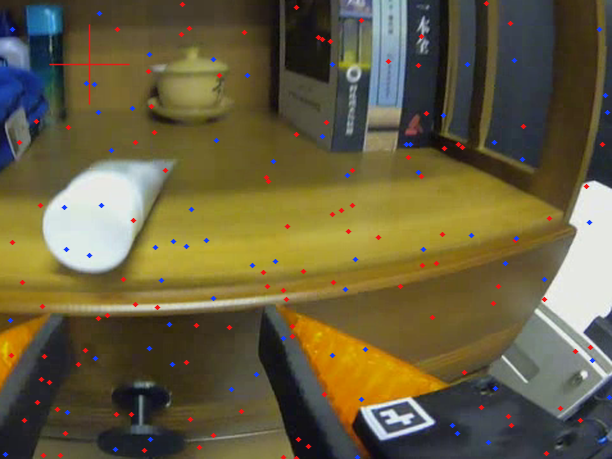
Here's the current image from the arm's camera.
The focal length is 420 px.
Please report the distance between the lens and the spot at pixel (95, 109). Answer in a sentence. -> The depth at the spot at pixel (95, 109) is 18.6 in.
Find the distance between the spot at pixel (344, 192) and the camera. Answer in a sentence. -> The z-distance from the camera to the spot at pixel (344, 192) is 11.4 in.
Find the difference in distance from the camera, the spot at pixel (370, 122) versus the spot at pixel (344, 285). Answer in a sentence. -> With the spot at pixel (344, 285) set to zero depth, the spot at pixel (370, 122) sits at 7.3 in.
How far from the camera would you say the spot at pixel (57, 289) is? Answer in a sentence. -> Looking through the camera, the spot at pixel (57, 289) is about 6.1 in away.
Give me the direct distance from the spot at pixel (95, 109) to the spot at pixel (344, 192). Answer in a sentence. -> The distance of the spot at pixel (95, 109) from the spot at pixel (344, 192) is about 14.8 in.
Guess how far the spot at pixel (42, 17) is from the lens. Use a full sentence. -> The camera's distance to the spot at pixel (42, 17) comes out to 13.1 in.
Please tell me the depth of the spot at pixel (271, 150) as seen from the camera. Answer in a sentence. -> From the lens, the spot at pixel (271, 150) is about 14.5 in away.
